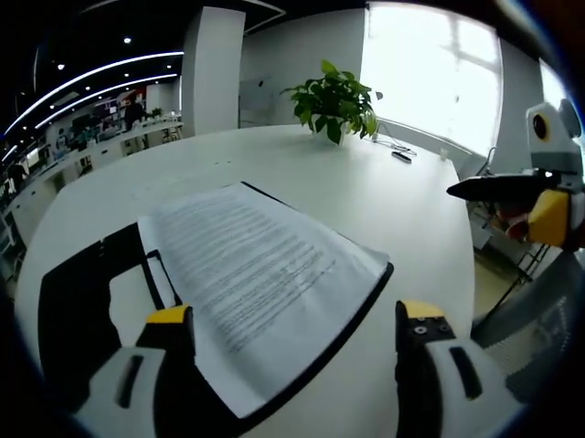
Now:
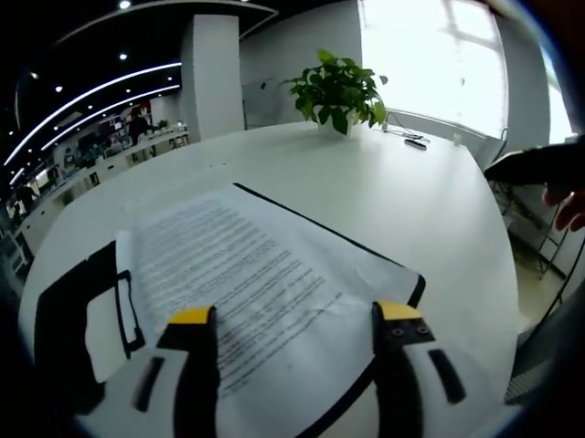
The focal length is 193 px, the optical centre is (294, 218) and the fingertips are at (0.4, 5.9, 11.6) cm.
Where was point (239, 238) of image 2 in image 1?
[256, 226]
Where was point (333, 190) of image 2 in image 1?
[326, 194]
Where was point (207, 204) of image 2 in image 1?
[223, 197]
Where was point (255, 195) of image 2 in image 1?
[262, 194]
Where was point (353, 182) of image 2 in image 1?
[343, 188]
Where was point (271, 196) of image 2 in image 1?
[277, 196]
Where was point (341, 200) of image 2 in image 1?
[333, 203]
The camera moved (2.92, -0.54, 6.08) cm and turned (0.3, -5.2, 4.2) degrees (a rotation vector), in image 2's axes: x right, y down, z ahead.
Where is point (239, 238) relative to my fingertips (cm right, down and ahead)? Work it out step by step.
Same point in image 1: (256, 226)
Lens distortion: small
Without the rotation = (256, 226) rotated by (-0.3, 5.2, -4.2) degrees = (275, 229)
Parallax in x = 275 - 239 = 36 px
Pixels from centre = 275 - 294 = -19 px
Depth = (focal length × move right - pixels from centre × move ahead) / parallax = (193 × 2.92 - (-19) × 6.08) / 36 = (563.56 - (-115.52)) / 36 = 679.08 / 36 = 18.9 cm
Right of the camera ≈ -5.6 cm
Down from the camera ≈ 2.0 cm
Offset = (right, down, depth) - fingertips = (-5.6, 2.0, 18.9) - (0.4, 5.9, 11.6) = (-6.0, -3.9, 7.3) cm
Would the fingertips close on that exact spot? no
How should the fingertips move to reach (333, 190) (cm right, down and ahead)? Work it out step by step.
Same point in image 1: (326, 194)
Lens distortion: small
Without the rotation = (326, 194) rotated by (-0.3, 5.2, -4.2) degrees = (342, 192)
Parallax in x = 342 - 333 = 9 px, too small to triangulate
Depth ≈ 29.1 cm
Right of the camera ≈ 5.9 cm
Down from the camera ≈ -4.4 cm
Offset = (right, down, depth) - fingertips = (5.9, -4.4, 29.1) - (0.4, 5.9, 11.6) = (5.5, -10.3, 17.5) cm
Would the fingertips close on that exact spot? no
